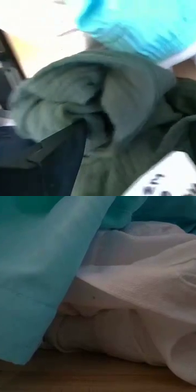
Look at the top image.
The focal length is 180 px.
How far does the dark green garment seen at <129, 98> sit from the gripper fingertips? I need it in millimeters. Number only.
21
